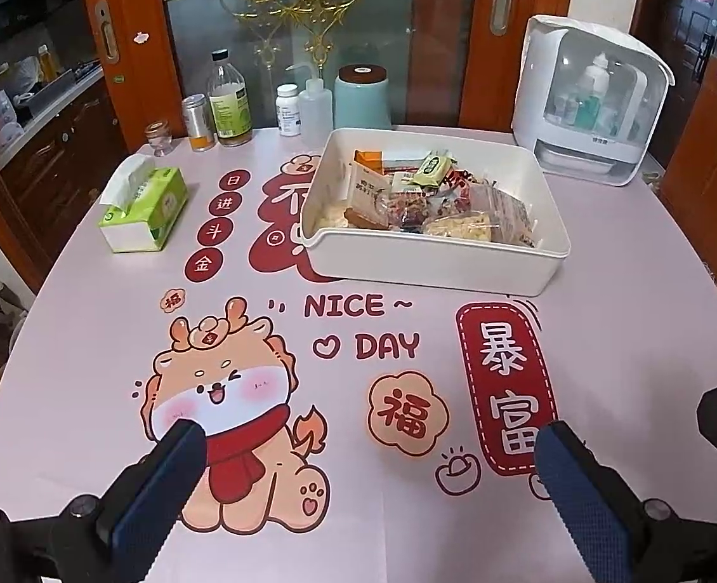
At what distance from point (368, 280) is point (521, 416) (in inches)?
9.52

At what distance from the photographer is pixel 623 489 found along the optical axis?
0.066 m

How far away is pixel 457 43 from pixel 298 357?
26.71 inches

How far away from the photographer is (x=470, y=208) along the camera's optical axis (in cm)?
51.0

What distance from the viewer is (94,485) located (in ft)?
1.005

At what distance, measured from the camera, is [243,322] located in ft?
1.456

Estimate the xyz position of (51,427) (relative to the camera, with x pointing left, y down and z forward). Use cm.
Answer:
(37.4, 15.7, 34.3)

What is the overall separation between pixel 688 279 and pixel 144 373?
826 millimetres

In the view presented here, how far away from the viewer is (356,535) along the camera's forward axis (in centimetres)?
29.5

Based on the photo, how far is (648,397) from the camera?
1.200 feet

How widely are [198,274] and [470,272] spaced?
0.347 metres

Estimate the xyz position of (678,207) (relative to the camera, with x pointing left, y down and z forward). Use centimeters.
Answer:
(-188.7, -52.9, 170.0)

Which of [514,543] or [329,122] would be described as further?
[329,122]

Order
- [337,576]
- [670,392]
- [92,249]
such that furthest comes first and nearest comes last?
[92,249] > [670,392] > [337,576]

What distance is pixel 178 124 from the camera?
0.747 metres

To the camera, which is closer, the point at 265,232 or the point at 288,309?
the point at 288,309

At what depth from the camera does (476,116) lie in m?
0.768

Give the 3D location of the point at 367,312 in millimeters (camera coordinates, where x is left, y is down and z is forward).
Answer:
(-10, 25, 452)

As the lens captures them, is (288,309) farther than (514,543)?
Yes

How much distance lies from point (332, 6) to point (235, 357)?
2.119 feet

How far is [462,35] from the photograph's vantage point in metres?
0.644

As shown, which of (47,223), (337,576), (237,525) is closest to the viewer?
(337,576)

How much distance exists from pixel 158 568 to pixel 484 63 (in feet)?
3.093
